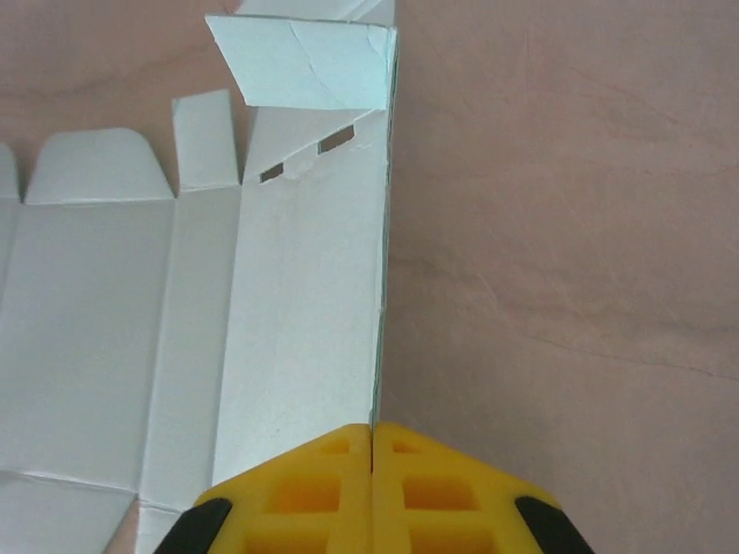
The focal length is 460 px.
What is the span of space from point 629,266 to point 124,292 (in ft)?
0.756

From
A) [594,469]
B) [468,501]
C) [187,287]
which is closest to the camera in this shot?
[468,501]

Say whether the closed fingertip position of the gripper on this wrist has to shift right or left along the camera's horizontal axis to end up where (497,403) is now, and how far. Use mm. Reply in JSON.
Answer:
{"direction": "right", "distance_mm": 50}

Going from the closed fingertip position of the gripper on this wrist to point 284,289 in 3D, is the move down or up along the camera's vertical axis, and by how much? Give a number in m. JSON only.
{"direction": "up", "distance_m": 0.030}

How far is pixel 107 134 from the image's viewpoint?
0.250 m

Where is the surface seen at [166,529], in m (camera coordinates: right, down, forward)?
(-0.087, 0.111, 0.199)

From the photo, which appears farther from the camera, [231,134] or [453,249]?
[231,134]

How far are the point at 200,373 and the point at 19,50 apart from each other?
9.59 inches

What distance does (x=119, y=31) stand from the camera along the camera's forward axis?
10.35 inches

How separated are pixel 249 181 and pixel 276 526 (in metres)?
0.186

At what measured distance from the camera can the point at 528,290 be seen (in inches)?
7.13

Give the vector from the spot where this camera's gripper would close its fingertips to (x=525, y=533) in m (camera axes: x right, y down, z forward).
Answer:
(0.018, -0.004, -0.037)

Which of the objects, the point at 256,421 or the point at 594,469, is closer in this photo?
the point at 594,469

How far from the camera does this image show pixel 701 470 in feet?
0.512

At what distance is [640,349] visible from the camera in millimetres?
167

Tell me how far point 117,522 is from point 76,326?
97 mm

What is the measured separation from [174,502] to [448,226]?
6.75 inches

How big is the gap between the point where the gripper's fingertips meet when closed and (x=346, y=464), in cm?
2.0

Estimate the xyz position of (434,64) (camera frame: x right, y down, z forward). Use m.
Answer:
(0.033, -0.100, 0.210)

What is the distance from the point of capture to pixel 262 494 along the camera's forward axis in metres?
0.066

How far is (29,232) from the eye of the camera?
9.90 inches

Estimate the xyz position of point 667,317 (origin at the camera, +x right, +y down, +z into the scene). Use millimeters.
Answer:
(113, 15, 167)

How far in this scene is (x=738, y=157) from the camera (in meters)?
0.171

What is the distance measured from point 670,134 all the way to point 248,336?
0.637ft

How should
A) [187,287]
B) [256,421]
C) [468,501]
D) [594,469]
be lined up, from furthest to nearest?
[187,287] → [256,421] → [594,469] → [468,501]

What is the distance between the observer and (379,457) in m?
0.076

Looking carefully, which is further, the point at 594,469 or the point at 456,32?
the point at 456,32
